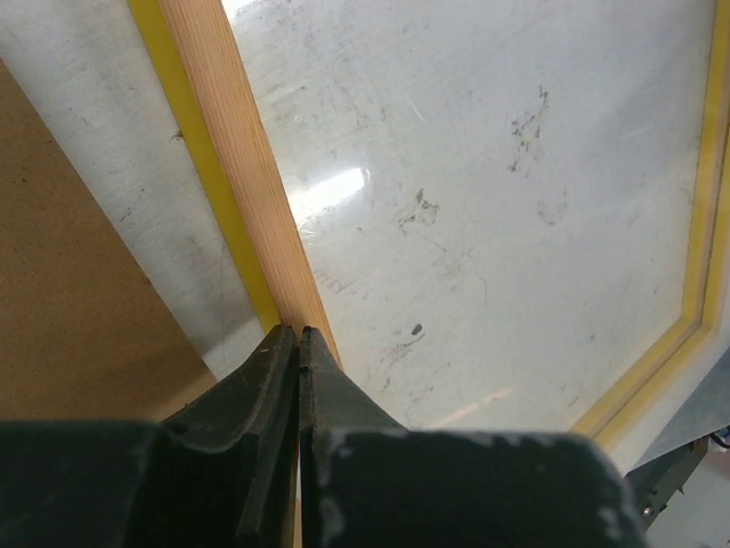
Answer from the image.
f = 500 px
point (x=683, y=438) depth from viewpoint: 19.7 in
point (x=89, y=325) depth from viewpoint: 4.9 in
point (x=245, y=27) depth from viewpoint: 5.3 in
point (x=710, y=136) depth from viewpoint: 13.5 in
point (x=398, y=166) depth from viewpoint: 7.2 in
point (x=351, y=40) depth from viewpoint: 6.2 in
